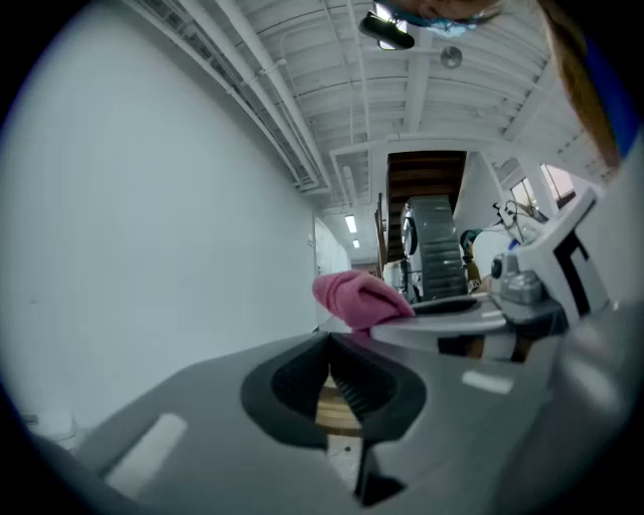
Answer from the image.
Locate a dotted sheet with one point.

I'd need a view that shows the dotted sheet, and this one doesn't.

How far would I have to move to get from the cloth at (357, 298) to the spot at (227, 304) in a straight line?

roughly 1.01 m

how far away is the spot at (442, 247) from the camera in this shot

roughly 1.31 m

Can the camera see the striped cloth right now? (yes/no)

no

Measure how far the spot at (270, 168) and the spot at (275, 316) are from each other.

roughly 1.52 m

